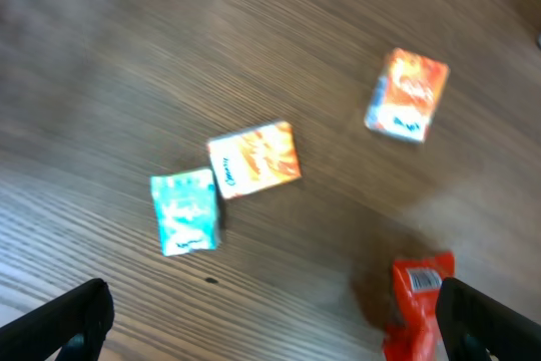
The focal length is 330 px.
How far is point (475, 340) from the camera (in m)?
0.079
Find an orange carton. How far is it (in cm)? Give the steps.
Pixel: (402, 108)
Endpoints: (392, 135), (420, 56)
Span in the image = sqrt((420 - 392)^2 + (135 - 56)^2) = 84 px
Real span ≈ 7.5 cm
Depth = focal length * real span / span in the image = 330 * 7.5 / 84 = 29.5 cm
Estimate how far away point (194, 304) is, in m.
0.327
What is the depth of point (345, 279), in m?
0.354
